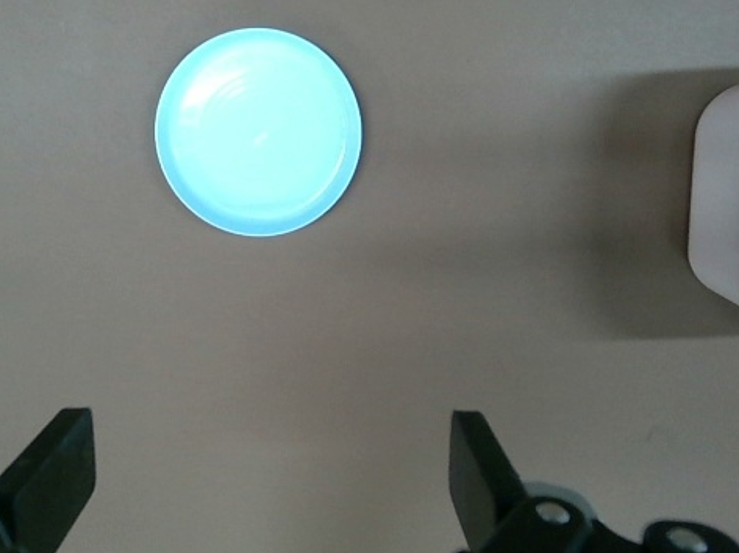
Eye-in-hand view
<question>Which way and how far, horizontally and vertically, to line the fingers up with the round blue plate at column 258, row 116?
[1] left 1.5 inches, then down 4.7 inches
[2] left 1.5 inches, then up 4.7 inches
[3] right 1.5 inches, then up 4.7 inches
[4] right 1.5 inches, then down 4.7 inches</question>
<answer>[2] left 1.5 inches, then up 4.7 inches</answer>
<question>How far in front of the tool tip does the round blue plate sit along the tool axis, ignoring sideways offset?
[1] 15.7 inches
[2] 7.2 inches</question>
<answer>[1] 15.7 inches</answer>
